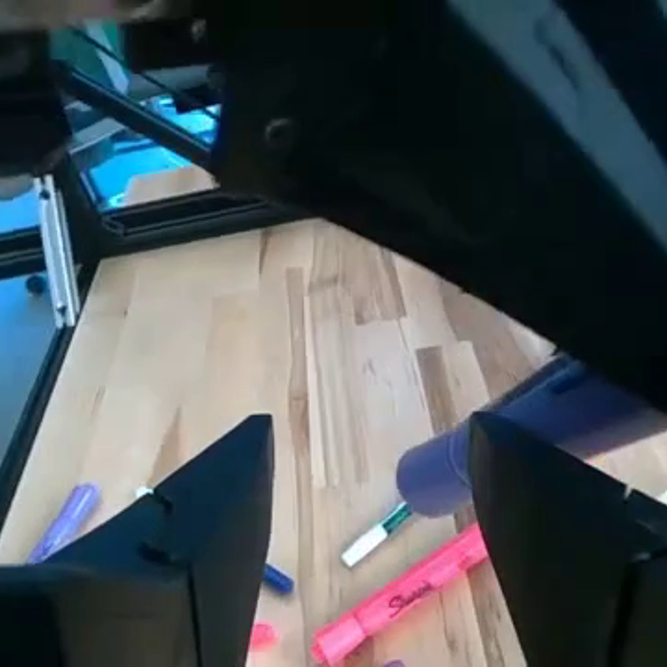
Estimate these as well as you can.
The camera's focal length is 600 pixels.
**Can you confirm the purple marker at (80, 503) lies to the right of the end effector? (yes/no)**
no

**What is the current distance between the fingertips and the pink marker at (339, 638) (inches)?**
Estimated at 10 in.

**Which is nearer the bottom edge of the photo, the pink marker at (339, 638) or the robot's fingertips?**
The pink marker at (339, 638) is closer to the bottom edge than the robot's fingertips.

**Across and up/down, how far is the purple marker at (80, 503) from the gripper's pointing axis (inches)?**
The gripper should go 7 in left and 8 in down.

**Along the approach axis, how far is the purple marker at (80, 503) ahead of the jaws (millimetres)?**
About 251 mm, forward only.

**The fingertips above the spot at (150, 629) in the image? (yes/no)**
Yes.

